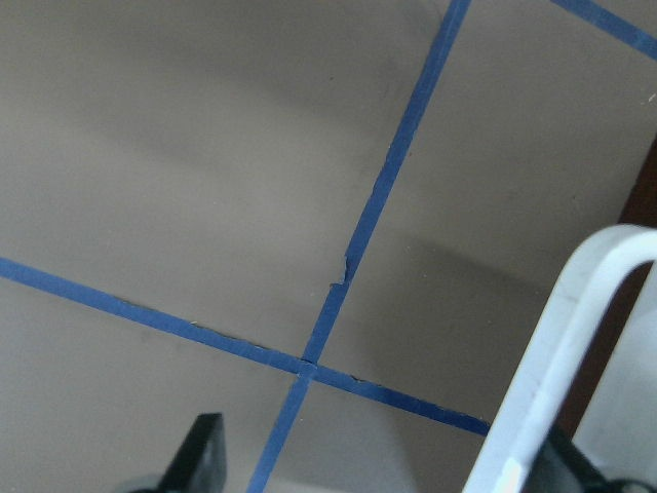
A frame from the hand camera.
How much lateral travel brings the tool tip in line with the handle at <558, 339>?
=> right 5.7 cm
